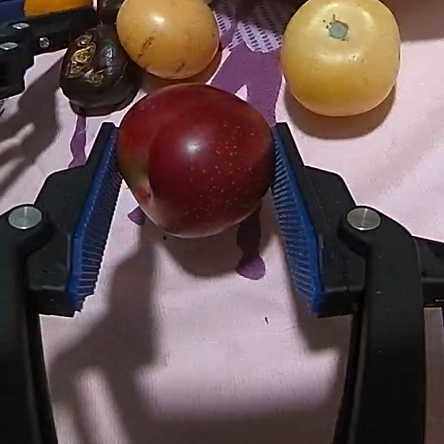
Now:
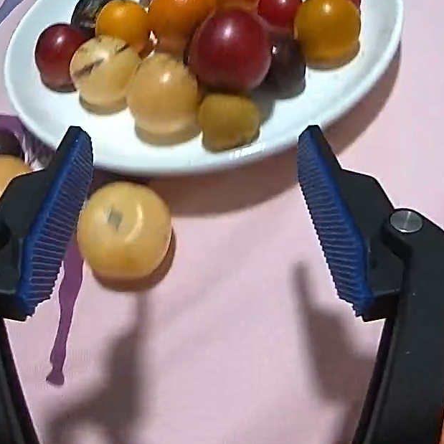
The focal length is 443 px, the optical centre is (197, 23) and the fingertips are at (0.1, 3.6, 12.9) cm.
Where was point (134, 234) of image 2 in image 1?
[366, 46]
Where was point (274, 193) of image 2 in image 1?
out of view
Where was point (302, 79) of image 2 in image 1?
out of view
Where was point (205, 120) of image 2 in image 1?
out of view
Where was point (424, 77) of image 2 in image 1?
out of view
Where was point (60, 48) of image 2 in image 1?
out of view
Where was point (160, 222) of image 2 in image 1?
[392, 33]
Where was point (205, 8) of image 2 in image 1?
out of view
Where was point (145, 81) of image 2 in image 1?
out of view
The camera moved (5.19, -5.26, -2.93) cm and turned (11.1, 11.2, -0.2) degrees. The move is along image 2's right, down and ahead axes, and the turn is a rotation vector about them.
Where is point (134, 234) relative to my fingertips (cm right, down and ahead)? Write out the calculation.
Match in image 1: (366, 46)
Lens distortion: too large to triangulate
Estimated depth ~ 16.3 cm
Right of the camera ~ -2.5 cm
Down from the camera ~ 8.5 cm
Offset = (right, down, depth) - fingertips = (-2.5, 8.5, 16.3) - (0.1, 3.6, 12.9) = (-2.6, 4.9, 3.4) cm
Would the fingertips close on that exact spot? no
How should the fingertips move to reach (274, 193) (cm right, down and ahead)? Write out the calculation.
Match in image 1: out of view, so can't triangulate
Estimated depth ~ 19.2 cm
Right of the camera ~ 3.6 cm
Down from the camera ~ 7.9 cm
Offset = (right, down, depth) - fingertips = (3.6, 7.9, 19.2) - (0.1, 3.6, 12.9) = (3.5, 4.3, 6.3) cm
Would the fingertips close on that exact spot? no
